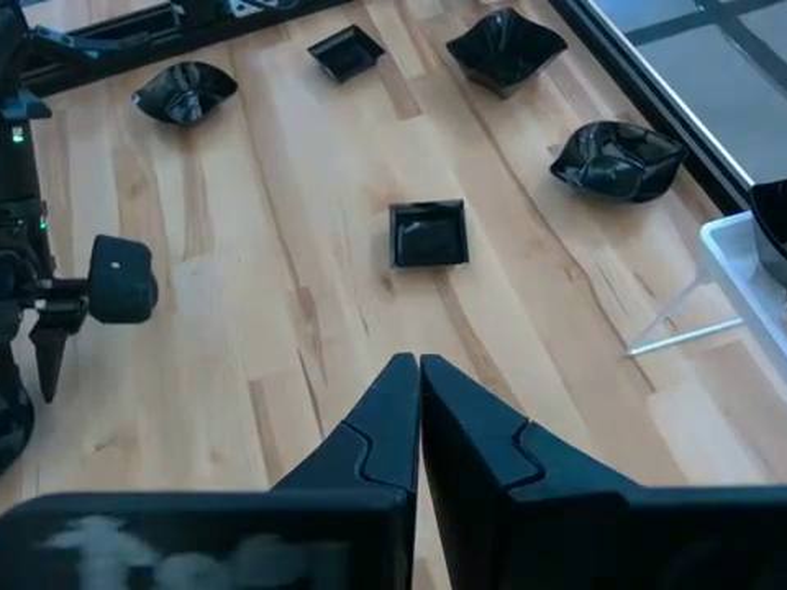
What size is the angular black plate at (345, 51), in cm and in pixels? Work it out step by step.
True span ~ 6.0 cm
Edge pixels: (324, 65), (373, 39)
Apparent span = sqrt((373 - 324)**2 + (65 - 39)**2) = 55 px
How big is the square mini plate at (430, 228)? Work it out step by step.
True span ~ 6.3 cm
Edge pixels: (390, 236), (467, 231)
Apparent span = sqrt((467 - 390)**2 + (236 - 231)**2) = 77 px
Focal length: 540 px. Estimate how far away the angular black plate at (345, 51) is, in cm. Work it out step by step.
Distance = focal length * true span / apparent span = 540 * 6.0 / 55 = 58.9 cm
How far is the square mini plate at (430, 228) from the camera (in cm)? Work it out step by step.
Distance = focal length * true span / apparent span = 540 * 6.3 / 77 = 44.2 cm
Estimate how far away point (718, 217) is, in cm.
43.3
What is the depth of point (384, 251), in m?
0.451
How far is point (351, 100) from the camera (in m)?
0.538
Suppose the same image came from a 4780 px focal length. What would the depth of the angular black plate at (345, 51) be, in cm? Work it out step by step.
Distance = focal length * true span / apparent span = 4780 * 6.0 / 55 = 521.5 cm
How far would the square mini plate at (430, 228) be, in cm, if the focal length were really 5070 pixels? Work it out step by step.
Distance = focal length * true span / apparent span = 5070 * 6.3 / 77 = 414.8 cm
